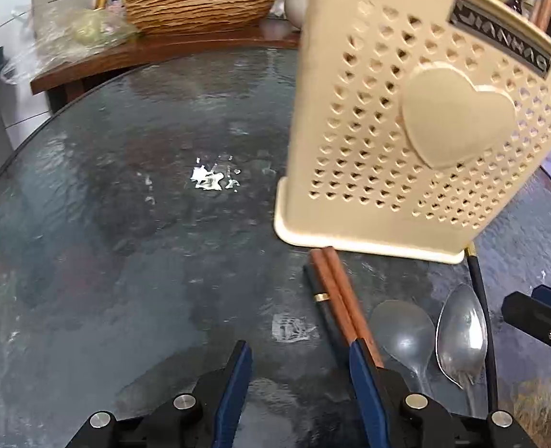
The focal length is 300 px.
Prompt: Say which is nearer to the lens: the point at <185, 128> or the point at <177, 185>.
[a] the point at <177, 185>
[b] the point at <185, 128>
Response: [a] the point at <177, 185>

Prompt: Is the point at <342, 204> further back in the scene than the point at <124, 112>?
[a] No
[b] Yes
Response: [a] No

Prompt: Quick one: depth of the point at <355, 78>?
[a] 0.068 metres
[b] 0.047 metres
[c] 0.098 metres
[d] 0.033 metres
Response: [c] 0.098 metres

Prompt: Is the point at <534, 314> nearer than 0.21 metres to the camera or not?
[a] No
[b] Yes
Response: [b] Yes

